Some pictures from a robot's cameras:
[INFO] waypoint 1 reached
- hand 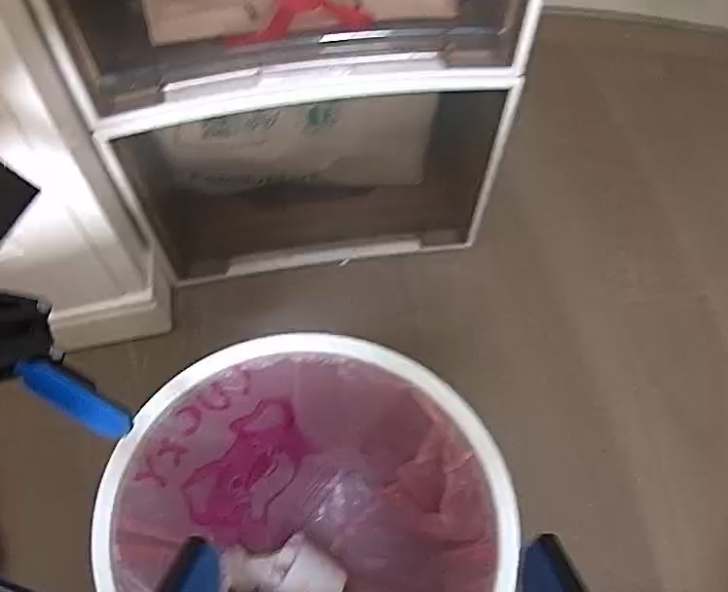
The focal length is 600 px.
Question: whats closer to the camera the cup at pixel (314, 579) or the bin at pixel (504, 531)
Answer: bin

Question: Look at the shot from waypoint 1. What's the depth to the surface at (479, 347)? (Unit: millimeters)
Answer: 696

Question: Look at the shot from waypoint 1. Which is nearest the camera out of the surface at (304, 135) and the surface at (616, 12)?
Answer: surface at (304, 135)

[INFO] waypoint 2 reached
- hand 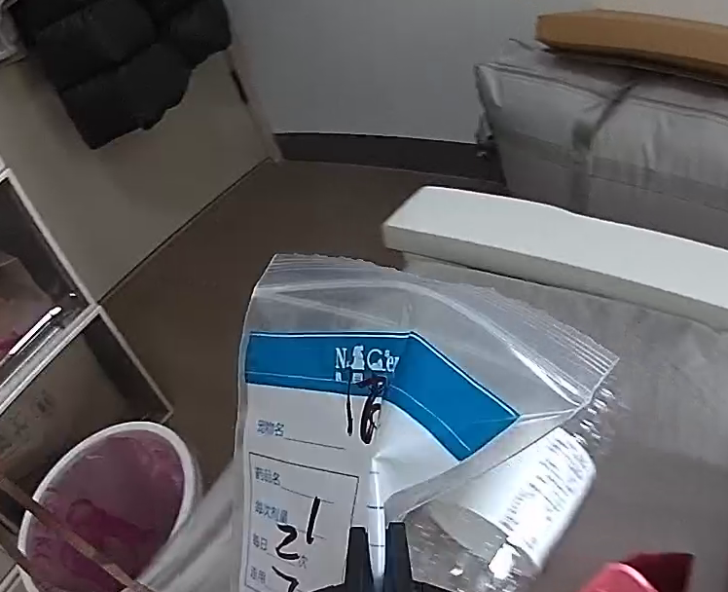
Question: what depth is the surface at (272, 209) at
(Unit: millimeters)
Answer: 1601

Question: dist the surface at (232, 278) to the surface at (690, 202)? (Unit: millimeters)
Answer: 1017

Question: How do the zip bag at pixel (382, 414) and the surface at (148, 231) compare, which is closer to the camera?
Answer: zip bag at pixel (382, 414)

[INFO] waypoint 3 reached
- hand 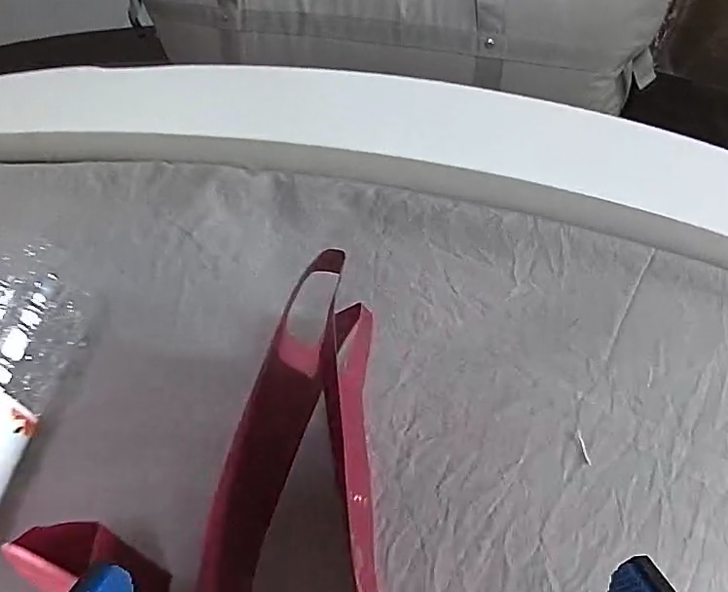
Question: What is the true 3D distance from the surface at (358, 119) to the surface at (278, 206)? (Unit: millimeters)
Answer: 55

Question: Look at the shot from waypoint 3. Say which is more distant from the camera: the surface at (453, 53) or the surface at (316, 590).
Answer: surface at (453, 53)

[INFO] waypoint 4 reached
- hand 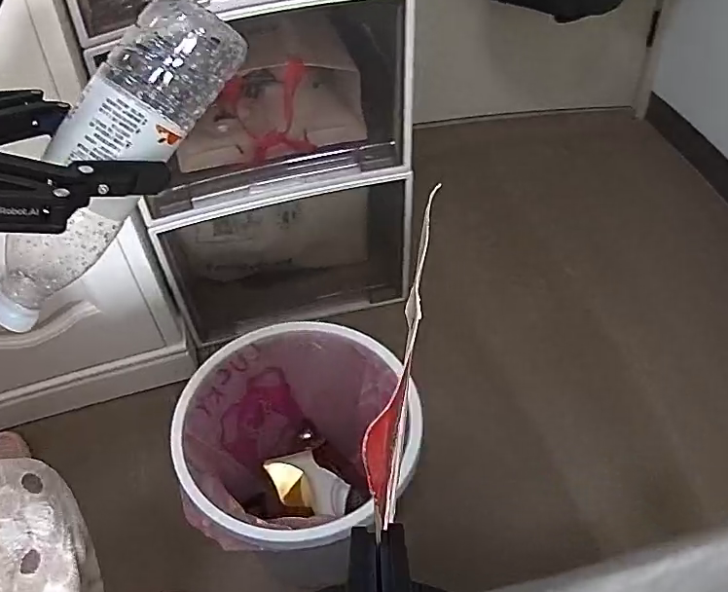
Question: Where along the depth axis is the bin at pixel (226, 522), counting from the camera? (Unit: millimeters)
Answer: 502

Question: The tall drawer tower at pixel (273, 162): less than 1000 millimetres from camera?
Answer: yes

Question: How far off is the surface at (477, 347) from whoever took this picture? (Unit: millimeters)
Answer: 996

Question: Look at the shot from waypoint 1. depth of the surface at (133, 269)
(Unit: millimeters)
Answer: 592

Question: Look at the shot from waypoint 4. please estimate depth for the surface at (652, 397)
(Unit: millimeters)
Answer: 913

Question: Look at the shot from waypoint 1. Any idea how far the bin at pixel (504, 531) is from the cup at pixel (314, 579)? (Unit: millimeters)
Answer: 155

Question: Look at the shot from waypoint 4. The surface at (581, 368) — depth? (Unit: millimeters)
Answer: 956

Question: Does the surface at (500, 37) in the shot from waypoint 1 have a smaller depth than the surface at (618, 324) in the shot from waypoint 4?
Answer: yes

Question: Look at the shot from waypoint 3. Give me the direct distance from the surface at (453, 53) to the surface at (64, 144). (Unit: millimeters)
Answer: 469

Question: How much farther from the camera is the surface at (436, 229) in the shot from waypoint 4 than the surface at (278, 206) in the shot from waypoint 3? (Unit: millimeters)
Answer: 927

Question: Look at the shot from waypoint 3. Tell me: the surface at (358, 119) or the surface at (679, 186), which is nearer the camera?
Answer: surface at (679, 186)

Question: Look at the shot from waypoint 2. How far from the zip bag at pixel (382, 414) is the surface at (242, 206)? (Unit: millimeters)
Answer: 1597

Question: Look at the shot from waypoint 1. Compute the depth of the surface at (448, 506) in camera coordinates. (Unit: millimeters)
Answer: 381

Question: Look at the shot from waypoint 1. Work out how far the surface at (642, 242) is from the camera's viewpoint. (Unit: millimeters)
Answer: 778

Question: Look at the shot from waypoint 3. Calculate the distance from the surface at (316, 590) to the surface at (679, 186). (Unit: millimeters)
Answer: 219

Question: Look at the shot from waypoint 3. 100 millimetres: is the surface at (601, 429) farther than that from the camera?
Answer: yes

